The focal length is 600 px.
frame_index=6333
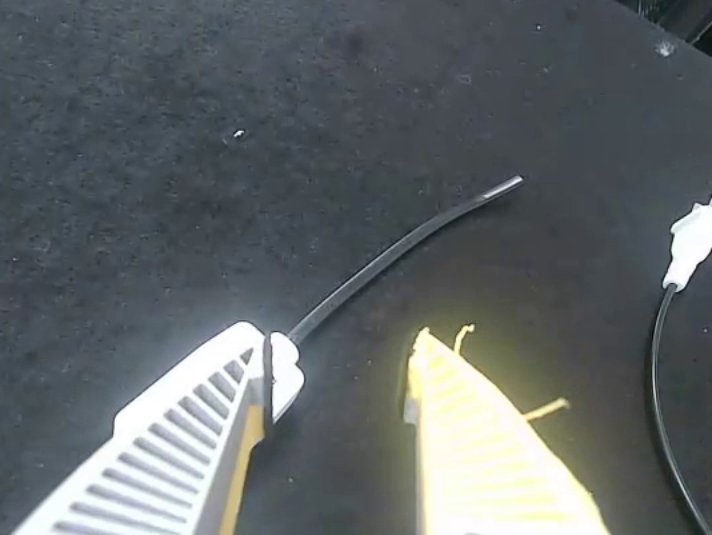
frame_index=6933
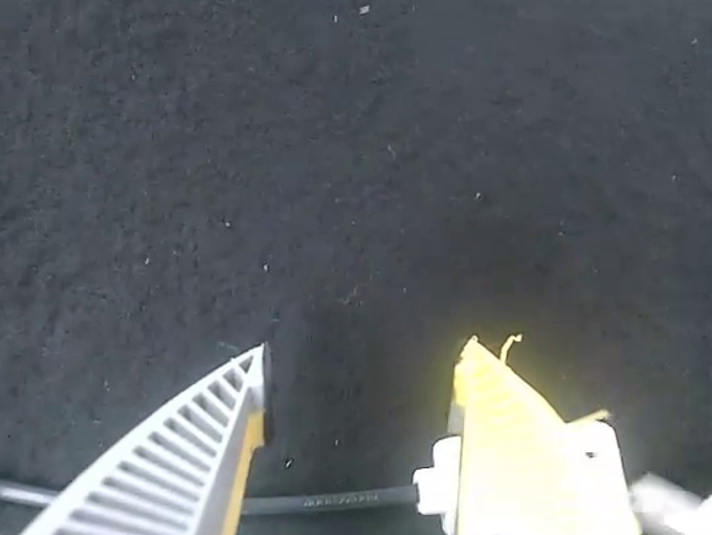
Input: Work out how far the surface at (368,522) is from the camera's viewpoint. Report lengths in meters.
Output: 0.174
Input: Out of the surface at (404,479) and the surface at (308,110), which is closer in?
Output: surface at (404,479)
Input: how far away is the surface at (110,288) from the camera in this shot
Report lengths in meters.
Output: 0.182
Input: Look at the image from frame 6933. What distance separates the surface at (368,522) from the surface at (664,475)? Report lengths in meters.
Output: 0.098
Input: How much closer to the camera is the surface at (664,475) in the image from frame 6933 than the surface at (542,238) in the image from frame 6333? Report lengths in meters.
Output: 0.061
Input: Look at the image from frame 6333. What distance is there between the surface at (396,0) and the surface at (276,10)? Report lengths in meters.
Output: 0.061
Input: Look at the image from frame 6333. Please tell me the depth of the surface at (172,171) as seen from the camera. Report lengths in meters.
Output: 0.204
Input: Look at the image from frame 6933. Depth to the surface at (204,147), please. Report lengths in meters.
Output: 0.206
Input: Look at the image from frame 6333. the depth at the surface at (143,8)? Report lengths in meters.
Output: 0.234
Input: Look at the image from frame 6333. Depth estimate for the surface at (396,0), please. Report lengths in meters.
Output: 0.285
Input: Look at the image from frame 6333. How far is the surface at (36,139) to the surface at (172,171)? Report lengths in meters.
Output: 0.044
